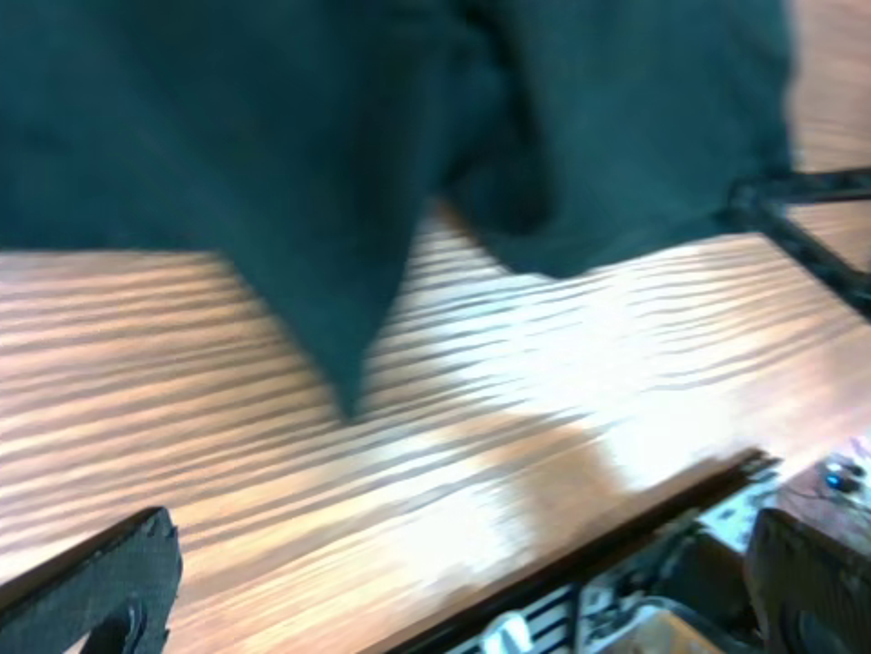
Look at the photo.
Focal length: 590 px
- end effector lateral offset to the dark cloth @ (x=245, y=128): 0.075 metres left
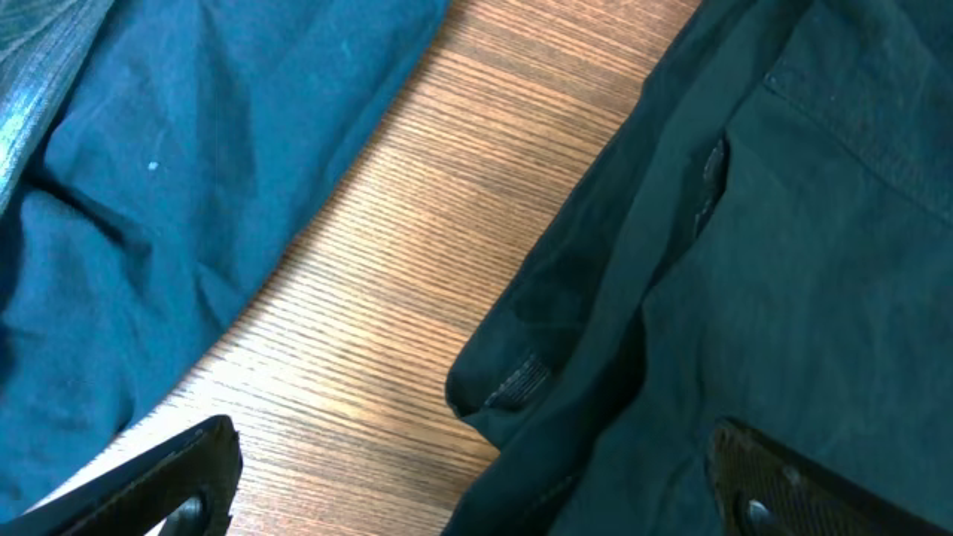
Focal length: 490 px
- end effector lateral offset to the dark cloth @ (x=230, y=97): 0.073 metres left
